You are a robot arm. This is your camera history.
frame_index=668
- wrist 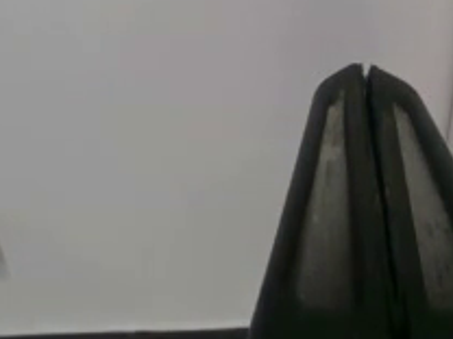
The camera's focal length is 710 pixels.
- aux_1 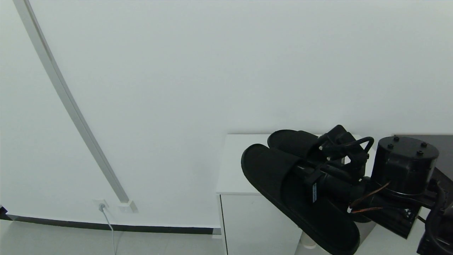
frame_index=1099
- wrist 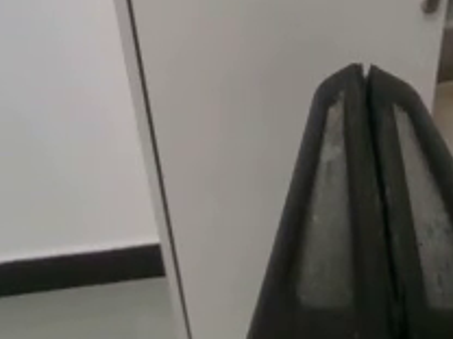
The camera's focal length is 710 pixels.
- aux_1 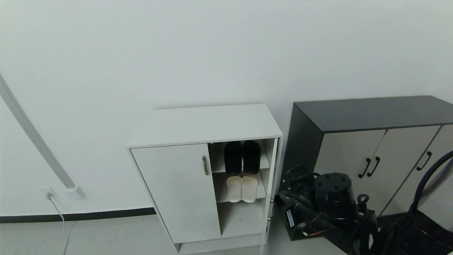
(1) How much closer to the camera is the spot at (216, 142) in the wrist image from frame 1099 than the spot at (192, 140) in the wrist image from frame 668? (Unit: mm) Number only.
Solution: 146
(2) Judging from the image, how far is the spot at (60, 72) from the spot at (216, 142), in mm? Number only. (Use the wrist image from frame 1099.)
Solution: 270
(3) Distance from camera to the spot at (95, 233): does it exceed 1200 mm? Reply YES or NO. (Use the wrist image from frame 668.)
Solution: NO
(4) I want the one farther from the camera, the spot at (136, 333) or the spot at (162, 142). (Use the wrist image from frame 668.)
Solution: spot at (136, 333)
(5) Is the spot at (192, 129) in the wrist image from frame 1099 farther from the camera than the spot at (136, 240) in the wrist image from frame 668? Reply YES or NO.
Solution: NO
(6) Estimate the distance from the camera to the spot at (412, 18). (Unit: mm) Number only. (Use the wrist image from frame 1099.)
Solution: 421
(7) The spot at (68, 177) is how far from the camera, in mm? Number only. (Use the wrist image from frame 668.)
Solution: 647
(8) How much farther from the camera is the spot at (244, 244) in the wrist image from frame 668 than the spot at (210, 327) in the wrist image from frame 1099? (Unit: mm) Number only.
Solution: 93
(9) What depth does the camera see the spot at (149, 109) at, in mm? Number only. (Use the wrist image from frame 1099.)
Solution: 440
